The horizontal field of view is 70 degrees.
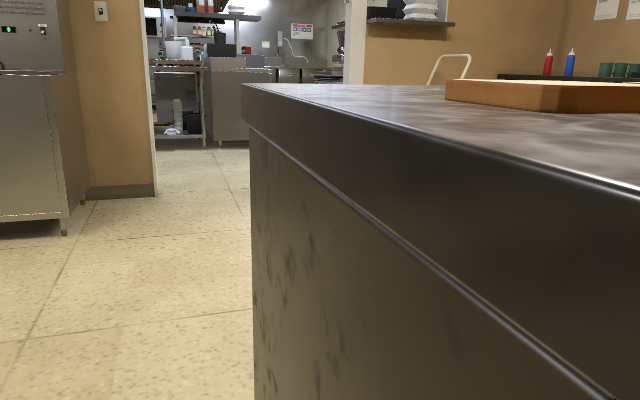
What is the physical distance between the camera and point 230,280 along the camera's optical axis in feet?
6.62

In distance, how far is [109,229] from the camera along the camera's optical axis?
2.60m

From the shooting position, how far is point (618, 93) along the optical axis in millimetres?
218

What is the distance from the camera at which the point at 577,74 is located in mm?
3823

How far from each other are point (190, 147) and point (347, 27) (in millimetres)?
2558

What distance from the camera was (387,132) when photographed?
0.16 meters

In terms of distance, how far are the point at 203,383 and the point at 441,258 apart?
1393mm

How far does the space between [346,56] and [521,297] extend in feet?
11.66

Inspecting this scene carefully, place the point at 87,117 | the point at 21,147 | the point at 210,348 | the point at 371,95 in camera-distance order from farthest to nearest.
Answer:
the point at 87,117 → the point at 21,147 → the point at 210,348 → the point at 371,95

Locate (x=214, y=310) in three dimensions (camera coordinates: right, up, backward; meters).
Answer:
(-0.410, -0.430, -1.770)

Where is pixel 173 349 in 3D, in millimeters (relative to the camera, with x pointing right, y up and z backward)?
(-490, -500, -1522)

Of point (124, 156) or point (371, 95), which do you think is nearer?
point (371, 95)

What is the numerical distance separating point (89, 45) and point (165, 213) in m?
1.17

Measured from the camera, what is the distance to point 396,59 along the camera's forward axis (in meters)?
3.53

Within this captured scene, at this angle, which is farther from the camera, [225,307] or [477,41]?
[477,41]

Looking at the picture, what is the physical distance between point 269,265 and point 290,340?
8.0cm

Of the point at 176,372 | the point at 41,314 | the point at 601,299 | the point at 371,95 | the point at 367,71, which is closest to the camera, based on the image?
the point at 601,299

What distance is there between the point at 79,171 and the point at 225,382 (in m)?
1.93

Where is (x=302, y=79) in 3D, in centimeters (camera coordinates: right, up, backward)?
(-36.1, 248.6, -938.2)

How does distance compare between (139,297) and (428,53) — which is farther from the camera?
(428,53)

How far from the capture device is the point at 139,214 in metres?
2.87

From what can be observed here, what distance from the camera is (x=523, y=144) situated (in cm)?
12.1

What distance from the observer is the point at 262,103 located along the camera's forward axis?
1.258ft
